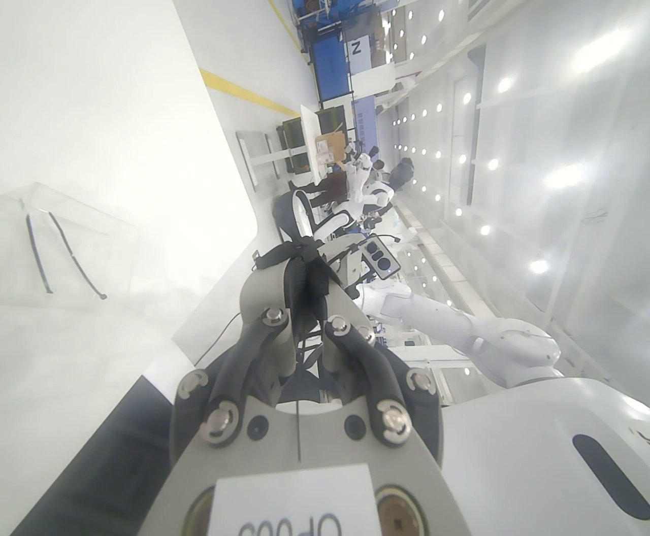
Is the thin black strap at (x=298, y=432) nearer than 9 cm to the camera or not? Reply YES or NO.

YES.

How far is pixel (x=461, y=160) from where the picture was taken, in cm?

530.5 cm.

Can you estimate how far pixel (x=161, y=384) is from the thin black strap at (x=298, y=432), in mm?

797 mm.

